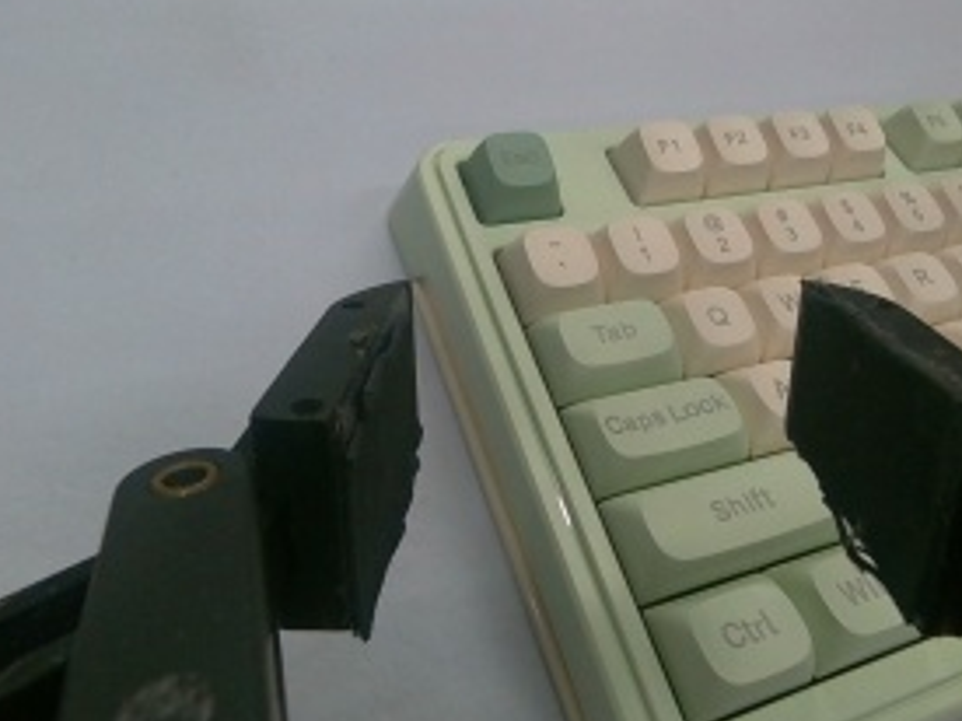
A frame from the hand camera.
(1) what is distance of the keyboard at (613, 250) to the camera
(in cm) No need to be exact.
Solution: roughly 16 cm
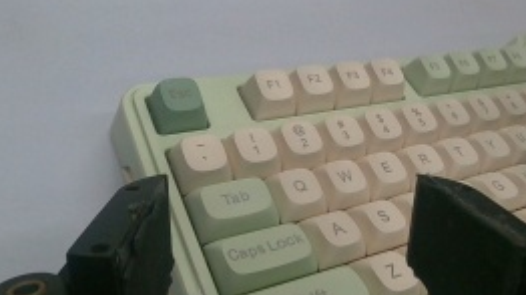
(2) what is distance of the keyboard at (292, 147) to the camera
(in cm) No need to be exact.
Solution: roughly 15 cm
